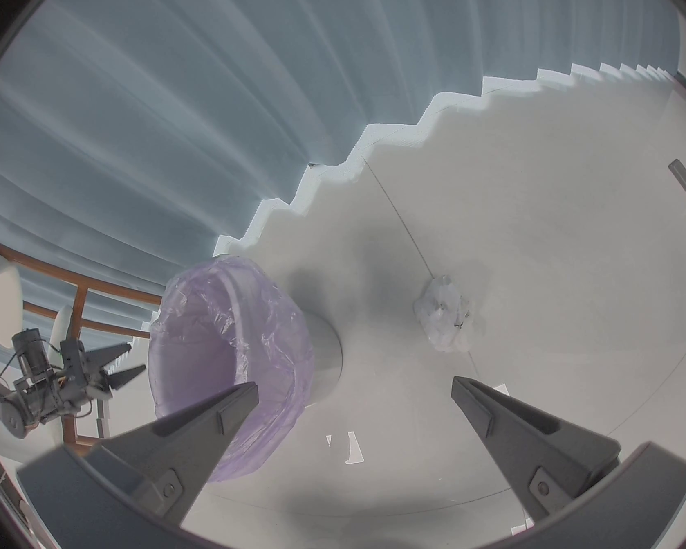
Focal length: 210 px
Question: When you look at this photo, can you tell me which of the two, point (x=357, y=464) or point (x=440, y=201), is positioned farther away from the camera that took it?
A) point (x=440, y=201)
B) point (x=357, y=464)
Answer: A)

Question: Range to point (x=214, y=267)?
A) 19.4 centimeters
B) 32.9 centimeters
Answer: A)

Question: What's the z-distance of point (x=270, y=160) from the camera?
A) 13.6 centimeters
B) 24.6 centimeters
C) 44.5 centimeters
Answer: C)

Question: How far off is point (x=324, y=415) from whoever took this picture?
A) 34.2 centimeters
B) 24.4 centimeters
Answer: A)

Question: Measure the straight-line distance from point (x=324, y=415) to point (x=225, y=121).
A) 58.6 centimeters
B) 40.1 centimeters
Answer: A)

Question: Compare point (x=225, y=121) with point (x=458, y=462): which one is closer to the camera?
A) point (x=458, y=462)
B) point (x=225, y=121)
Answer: A)

